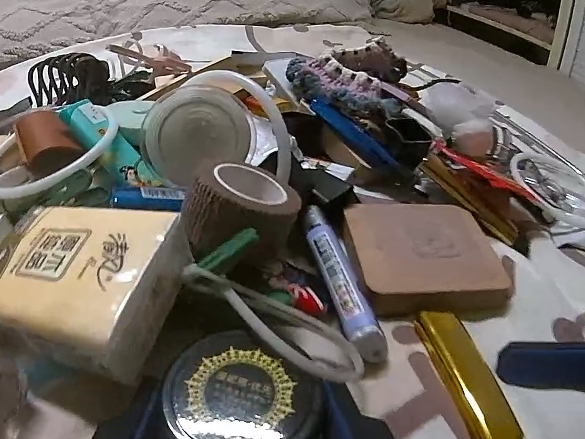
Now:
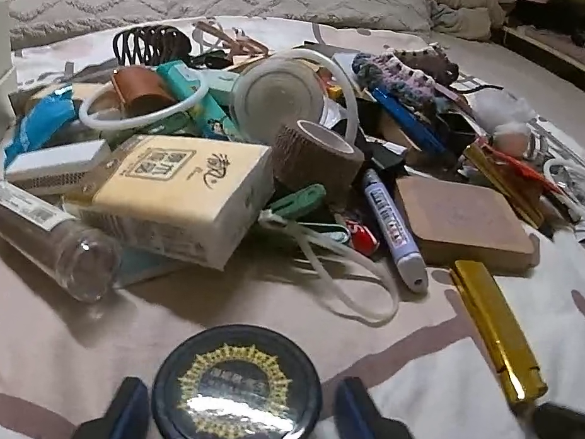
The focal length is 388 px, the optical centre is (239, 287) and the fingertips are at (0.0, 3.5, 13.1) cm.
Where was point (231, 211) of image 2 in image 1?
[132, 317]
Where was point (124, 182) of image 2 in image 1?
[14, 283]
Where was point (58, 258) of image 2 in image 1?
out of view
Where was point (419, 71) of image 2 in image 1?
[362, 73]
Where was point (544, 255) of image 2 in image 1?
[521, 279]
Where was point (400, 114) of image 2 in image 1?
[344, 127]
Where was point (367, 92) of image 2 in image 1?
[304, 104]
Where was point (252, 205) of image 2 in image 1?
[161, 295]
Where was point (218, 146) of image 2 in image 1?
[117, 221]
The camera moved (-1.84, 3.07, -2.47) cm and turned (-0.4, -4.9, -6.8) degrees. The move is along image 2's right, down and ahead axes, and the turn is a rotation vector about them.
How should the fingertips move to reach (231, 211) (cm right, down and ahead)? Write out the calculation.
Match in image 1: (132, 317)
Lens distortion: small
Corrected for the turn = (132, 317) rotated by (0.4, 4.9, 6.8) degrees = (164, 303)
Shift in y = 303 − 211 = 92 px
Pixels from centre = 303 − 287 = 16 px
Depth = (focal length × move down − pixels from centre × move ahead) / shift = (388 × 3.07 − 16 × (-2.47)) / 92 = (1191.16 − (-39.52)) / 92 = 1230.68 / 92 = 13.4 cm
Right of the camera = (x − centre x) × depth / focal length = (231 − 239) × 13.4 / 388 = -0.3 cm
Down from the camera = (y − centre y) × depth / focal length = (211 − 287) × 13.4 / 388 = -2.6 cm
From the fingertips = (right, down, depth) − fingertips = (-0.3, -2.6, 13.4) − (0.0, 3.5, 13.1) = (-0.3, -6.1, 0.3) cm
Would closing now pinch that exact spot? no
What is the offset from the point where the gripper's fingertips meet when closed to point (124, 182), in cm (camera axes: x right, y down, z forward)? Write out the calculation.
Match in image 1: (14, 283)
Lens distortion: noticeable, but triangulation still works here
Corrected for the turn = (14, 283) rotated by (0.4, 4.9, 6.8) degrees = (58, 257)
Shift in y = 257 − 182 = 75 px
Pixels from centre = 257 − 287 = -30 px
Depth = (focal length × move down − pixels from centre × move ahead) / shift = (388 × 3.07 − (-30) × (-2.47)) / 75 = (1191.16 − 74.1) / 75 = 1117.06 / 75 = 14.9 cm
Right of the camera ≈ -4.7 cm
Down from the camera ≈ -4.3 cm
From the fingertips = (right, down, depth) − fingertips = (-4.7, -4.3, 14.9) − (0.0, 3.5, 13.1) = (-4.7, -7.8, 1.8) cm
Would closing now pinch that exact spot? no
